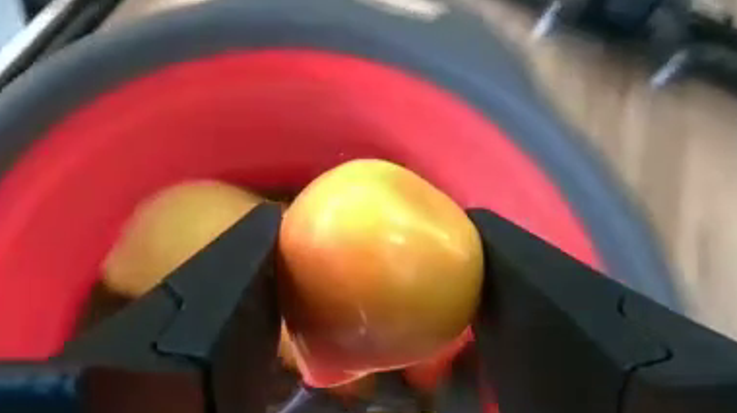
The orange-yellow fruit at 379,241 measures 30 millimetres across.
